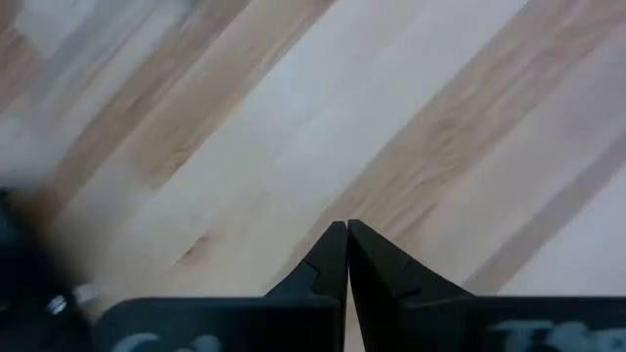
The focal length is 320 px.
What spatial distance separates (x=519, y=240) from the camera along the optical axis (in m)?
0.18

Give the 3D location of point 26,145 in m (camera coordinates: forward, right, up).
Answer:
(0.233, -0.215, 0.026)

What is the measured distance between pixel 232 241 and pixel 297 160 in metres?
0.07

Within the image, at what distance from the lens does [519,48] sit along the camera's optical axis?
0.609 feet

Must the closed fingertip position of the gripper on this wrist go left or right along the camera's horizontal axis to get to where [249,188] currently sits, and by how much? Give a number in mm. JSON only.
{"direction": "left", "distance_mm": 53}

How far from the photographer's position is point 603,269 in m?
0.18

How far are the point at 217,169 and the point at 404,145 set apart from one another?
12.2cm

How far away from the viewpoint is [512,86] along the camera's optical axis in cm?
18.6

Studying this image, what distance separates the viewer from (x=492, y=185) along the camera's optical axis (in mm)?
186

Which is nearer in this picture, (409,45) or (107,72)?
(409,45)

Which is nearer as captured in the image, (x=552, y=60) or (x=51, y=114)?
(x=552, y=60)

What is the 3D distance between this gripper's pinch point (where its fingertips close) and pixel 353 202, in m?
0.09

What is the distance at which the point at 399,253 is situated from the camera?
0.254 ft

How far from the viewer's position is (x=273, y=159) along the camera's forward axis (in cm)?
20.6

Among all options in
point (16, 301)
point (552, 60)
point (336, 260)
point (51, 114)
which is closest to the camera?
point (336, 260)

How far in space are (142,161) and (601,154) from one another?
0.29 meters

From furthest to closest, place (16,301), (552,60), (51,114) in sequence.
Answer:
(51,114), (16,301), (552,60)

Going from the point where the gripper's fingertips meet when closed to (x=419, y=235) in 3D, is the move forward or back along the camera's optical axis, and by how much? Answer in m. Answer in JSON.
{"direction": "forward", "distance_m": 0.082}

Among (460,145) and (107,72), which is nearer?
(460,145)

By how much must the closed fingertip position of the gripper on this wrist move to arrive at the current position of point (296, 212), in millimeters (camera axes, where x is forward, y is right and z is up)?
(93, -22, -2)

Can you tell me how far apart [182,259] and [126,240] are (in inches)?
1.73

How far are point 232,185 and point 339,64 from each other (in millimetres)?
105

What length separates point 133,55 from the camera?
0.22 meters

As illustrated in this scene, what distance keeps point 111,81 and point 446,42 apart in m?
0.23

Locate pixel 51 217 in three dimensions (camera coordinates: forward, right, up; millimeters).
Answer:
(229, -193, -28)

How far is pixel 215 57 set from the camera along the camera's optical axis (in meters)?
0.21

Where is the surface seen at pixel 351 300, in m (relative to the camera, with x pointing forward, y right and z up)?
(0.189, 0.021, -0.072)
